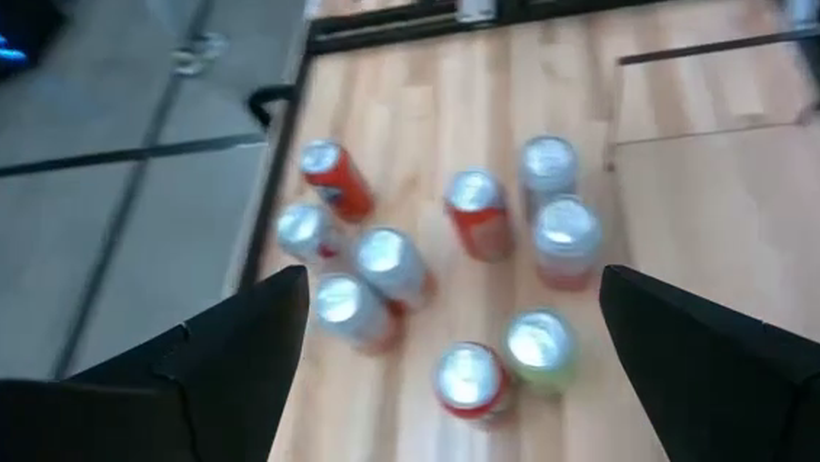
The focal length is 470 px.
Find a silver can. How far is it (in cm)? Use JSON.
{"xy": [547, 172], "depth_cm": 48.7}
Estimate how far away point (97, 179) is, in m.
2.14
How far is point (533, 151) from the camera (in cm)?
50.3
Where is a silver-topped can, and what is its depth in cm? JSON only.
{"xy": [542, 346], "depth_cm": 39.4}
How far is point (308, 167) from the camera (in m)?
0.58
